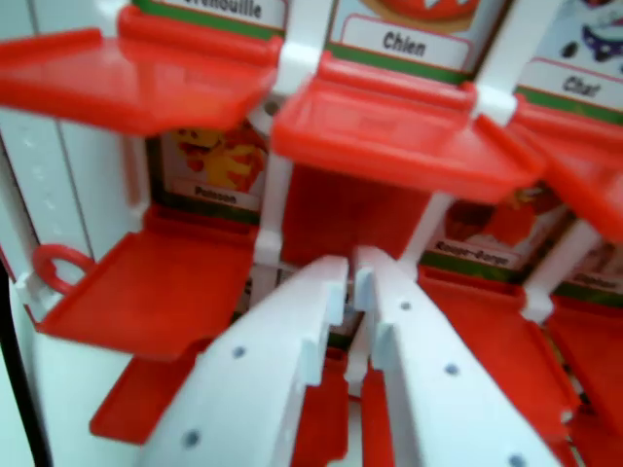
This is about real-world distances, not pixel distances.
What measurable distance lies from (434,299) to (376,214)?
0.079 feet

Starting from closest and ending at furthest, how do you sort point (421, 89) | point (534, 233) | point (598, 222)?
point (598, 222) → point (421, 89) → point (534, 233)

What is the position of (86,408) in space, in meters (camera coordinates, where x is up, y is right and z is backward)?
(-0.061, -0.076, -0.111)

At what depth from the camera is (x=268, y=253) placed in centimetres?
7.6

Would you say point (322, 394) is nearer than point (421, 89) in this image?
No

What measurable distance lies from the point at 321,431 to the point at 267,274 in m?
0.041

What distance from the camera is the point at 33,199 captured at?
78 millimetres

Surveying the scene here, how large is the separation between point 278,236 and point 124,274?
3.1 cm

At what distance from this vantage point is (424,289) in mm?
76

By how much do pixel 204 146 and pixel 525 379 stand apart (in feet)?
0.250

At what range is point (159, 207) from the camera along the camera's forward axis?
3.07 inches

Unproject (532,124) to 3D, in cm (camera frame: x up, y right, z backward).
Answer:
(1.6, 3.4, -5.3)

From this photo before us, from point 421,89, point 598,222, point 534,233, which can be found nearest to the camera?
point 598,222

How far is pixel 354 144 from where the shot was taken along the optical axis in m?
0.028

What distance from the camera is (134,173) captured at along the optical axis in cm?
7.1

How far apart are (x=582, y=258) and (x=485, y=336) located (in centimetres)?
3.1

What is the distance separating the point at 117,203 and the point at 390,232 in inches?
2.32

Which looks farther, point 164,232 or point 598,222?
point 164,232

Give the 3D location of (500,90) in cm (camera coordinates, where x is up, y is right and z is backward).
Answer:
(2.1, 2.9, -5.3)

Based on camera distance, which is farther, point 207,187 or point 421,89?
point 207,187

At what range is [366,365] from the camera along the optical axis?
9.9 cm

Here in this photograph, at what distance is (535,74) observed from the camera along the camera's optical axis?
55 millimetres

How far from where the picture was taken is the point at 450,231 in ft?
0.251
